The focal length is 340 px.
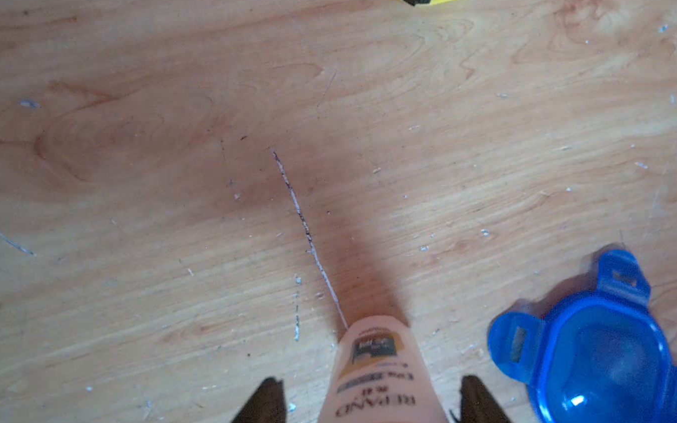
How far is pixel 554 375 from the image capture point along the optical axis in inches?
6.88

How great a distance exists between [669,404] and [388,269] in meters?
0.18

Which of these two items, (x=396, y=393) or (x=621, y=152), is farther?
(x=621, y=152)

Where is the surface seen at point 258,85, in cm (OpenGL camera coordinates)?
(-4.3, 6.6, -19.0)

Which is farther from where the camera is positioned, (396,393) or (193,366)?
(193,366)

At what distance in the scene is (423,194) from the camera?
0.19 meters

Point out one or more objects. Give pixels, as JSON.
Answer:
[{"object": "yellow-capped white bottle", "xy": [378, 395]}]

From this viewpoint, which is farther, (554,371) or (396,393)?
(554,371)

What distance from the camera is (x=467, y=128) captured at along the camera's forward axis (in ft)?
0.62

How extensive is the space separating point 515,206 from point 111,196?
0.22 meters

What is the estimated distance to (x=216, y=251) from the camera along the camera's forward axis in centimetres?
18.6

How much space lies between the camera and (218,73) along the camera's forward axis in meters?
0.19

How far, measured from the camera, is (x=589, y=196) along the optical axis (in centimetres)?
18.8

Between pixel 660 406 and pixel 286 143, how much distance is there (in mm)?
252

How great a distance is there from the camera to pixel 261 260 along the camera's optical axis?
18.6 centimetres

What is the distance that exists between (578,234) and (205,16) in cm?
24.4

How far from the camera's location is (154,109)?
0.19 meters

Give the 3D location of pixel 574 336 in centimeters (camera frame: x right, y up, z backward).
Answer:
(13.2, -6.5, -17.6)
